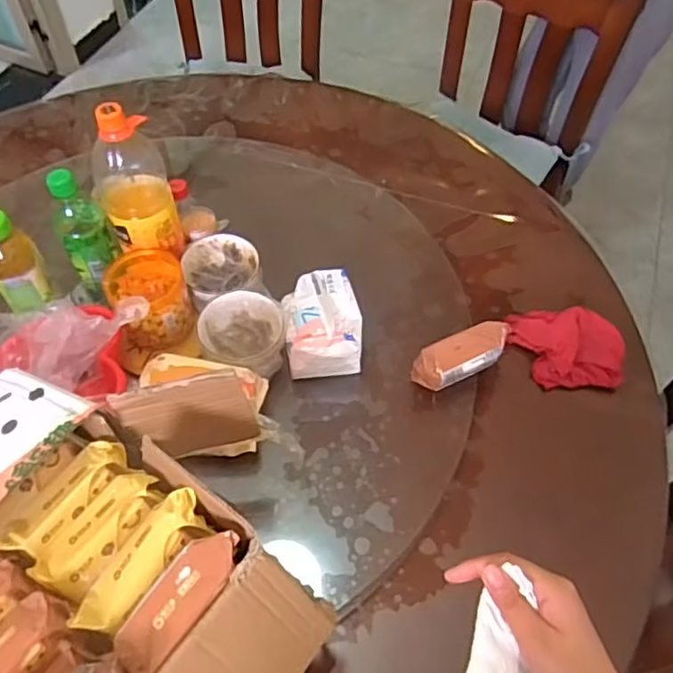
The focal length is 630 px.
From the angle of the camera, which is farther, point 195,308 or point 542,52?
point 542,52

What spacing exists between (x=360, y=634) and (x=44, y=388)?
418 millimetres

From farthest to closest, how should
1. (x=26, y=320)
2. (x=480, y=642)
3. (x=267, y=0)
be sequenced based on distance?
(x=267, y=0)
(x=26, y=320)
(x=480, y=642)

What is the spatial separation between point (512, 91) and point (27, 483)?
4.903 ft

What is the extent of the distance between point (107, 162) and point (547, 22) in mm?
1199

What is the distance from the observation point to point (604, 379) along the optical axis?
848 mm

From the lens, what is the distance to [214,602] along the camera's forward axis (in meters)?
0.502

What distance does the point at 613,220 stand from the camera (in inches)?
85.00

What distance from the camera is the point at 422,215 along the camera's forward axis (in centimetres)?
106.1

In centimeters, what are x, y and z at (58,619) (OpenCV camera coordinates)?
(-22.2, 22.6, 50.0)

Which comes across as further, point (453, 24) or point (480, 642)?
point (453, 24)

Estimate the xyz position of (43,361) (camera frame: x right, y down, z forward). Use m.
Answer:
(-0.360, 0.031, 0.769)

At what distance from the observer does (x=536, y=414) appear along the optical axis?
0.857 meters

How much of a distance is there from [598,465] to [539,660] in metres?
0.486

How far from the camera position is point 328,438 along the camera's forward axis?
811 mm

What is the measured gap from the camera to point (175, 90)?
1.281m

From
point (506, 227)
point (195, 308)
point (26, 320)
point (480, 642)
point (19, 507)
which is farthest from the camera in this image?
point (506, 227)

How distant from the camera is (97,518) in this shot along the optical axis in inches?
21.89

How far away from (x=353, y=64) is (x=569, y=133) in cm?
135.0

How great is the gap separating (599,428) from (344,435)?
0.342 metres

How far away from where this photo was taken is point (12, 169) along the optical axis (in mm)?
1123

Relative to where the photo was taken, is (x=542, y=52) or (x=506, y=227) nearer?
(x=506, y=227)

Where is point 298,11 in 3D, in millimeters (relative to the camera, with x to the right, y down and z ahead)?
(-99, -856, 1647)
